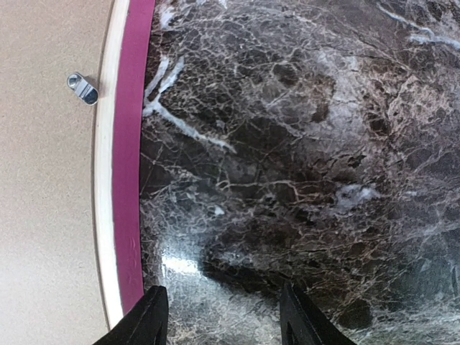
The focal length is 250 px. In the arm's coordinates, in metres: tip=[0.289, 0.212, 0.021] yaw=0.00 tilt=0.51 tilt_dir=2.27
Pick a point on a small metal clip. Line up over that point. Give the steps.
Small metal clip: at (77, 83)
Going straight down, the gripper lands at: (233, 285)
Gap right in the picture ≈ -0.068 m
Gap up in the picture ≈ 0.094 m
Picture right, in the arm's axes = (cos(yaw), sin(yaw)) = (cos(0.00), sin(0.00)) = (1.000, 0.000)
Picture up, in the arm's axes = (-sin(yaw), cos(yaw)) = (0.000, 1.000)
Move = gap right · picture right + gap up · picture up = -0.068 · (1.000, 0.000) + 0.094 · (0.000, 1.000) = (-0.068, 0.094) m
Goal = tip + move = (0.289, 0.212) + (-0.068, 0.094) = (0.221, 0.306) m
Length of the move = √((-0.068)² + 0.094²) = 0.116 m
Lined up already (within 0.02 m)? 0.116 ≥ 0.02, so no
